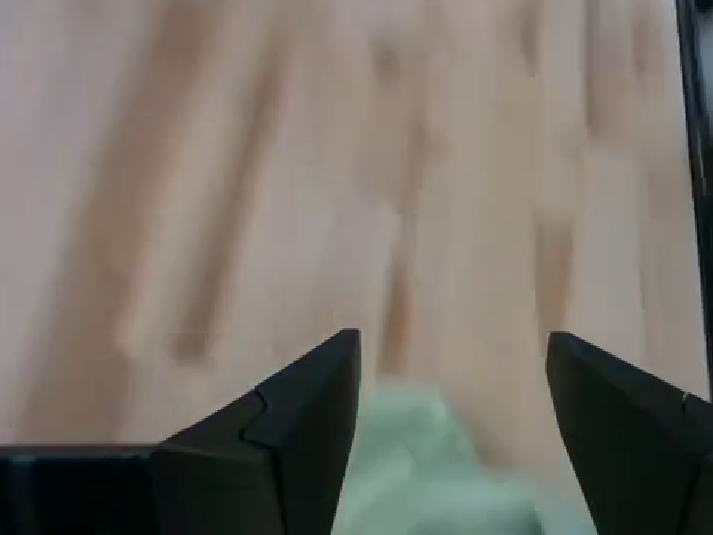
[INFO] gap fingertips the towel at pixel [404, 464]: 0.185 metres
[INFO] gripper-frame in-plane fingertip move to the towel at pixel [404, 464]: 0.019 metres to the left; 0.139 metres down
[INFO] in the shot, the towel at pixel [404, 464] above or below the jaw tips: below
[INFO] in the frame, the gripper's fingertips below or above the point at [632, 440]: above
